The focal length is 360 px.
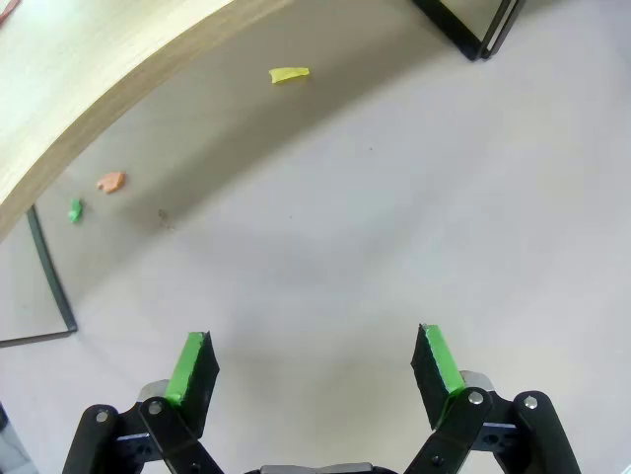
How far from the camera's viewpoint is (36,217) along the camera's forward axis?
0.892ft

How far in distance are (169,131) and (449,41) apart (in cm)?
23.7

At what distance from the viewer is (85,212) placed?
26.4 cm

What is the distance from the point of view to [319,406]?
233 millimetres

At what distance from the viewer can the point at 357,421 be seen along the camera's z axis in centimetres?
22.9

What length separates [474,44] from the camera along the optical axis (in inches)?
9.33

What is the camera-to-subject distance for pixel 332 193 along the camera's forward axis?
0.797 feet

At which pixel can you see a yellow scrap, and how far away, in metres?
(288, 75), 0.252 metres

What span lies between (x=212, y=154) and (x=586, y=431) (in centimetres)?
38.0

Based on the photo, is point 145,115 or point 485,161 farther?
point 145,115

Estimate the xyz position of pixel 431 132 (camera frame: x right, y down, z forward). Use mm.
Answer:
(83, -78, 239)

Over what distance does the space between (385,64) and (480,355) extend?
224mm

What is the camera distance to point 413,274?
0.23 metres

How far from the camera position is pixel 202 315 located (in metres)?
0.25

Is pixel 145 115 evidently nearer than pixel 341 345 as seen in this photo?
No

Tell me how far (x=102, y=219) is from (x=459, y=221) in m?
0.28

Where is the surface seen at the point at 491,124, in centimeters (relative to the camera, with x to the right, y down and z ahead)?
(13.1, -8.7, 23.5)
